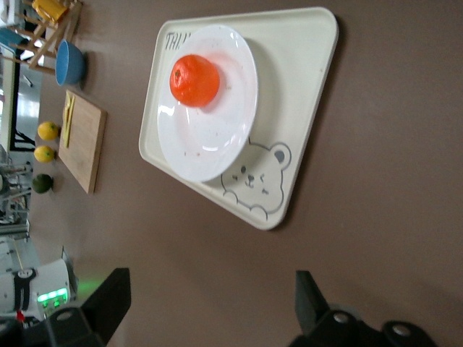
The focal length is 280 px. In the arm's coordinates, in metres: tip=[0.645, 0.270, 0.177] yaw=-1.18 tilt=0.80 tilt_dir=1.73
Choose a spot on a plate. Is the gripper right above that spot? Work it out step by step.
Plate: at (216, 136)
Going straight down, the gripper lands at: (344, 235)
Offset right in the picture: about -0.193 m
Offset up in the picture: about 0.130 m
Picture right, in the arm's axes = (cos(yaw), sin(yaw)) = (cos(-1.18), sin(-1.18)) = (0.381, -0.925)
Picture up, in the arm's axes = (-sin(yaw), cos(yaw)) = (0.925, 0.381)
Move = offset right * picture right + offset up * picture up = -0.193 * (0.381, -0.925) + 0.130 * (0.925, 0.381) = (0.047, 0.228) m
Goal = tip + move = (0.645, 0.270) + (0.047, 0.228) = (0.692, 0.498) m
Length of the move = sqrt(0.047^2 + 0.228^2) = 0.233 m
Lined up (within 0.02 m)? 0.233 >= 0.02, so no
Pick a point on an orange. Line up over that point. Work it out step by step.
Orange: at (194, 79)
Going straight down, the gripper lands at: (344, 235)
Offset right in the picture: about -0.179 m
Offset up in the picture: about 0.203 m
Picture right, in the arm's axes = (cos(yaw), sin(yaw)) = (cos(-1.18), sin(-1.18)) = (0.381, -0.925)
Picture up, in the arm's axes = (-sin(yaw), cos(yaw)) = (0.925, 0.381)
Move = offset right * picture right + offset up * picture up = -0.179 * (0.381, -0.925) + 0.203 * (0.925, 0.381) = (0.120, 0.243) m
Goal = tip + move = (0.645, 0.270) + (0.120, 0.243) = (0.765, 0.513) m
Length of the move = sqrt(0.120^2 + 0.243^2) = 0.271 m
Lined up already (within 0.02 m)? 0.271 >= 0.02, so no
